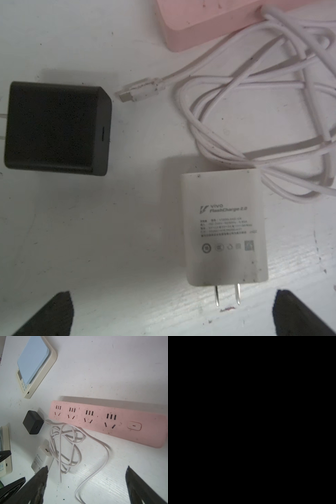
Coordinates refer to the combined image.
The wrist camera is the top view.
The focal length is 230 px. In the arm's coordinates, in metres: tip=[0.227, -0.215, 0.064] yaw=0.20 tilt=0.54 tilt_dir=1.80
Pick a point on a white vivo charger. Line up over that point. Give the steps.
White vivo charger: pixel (225, 226)
Going straight down, the gripper lands at: (176, 261)
Error right in the image ≈ 0.027 m
Error up in the image ≈ 0.024 m
Image right, in the arm's axes = (cos(yaw), sin(yaw)) = (cos(0.20), sin(0.20)) = (0.980, 0.199)
Image up, in the arm's axes = (-sin(yaw), cos(yaw)) = (-0.199, 0.980)
Move = error right × image right + error up × image up = 0.027 × (0.980, 0.199) + 0.024 × (-0.199, 0.980) = (0.022, 0.029) m
New position = tip + move = (0.227, -0.215) + (0.022, 0.029) = (0.249, -0.186) m
Length of the move = √(0.022² + 0.029²) = 0.036 m
Lined up to begin with (within 0.02 m)? 0.036 ≥ 0.02, so no
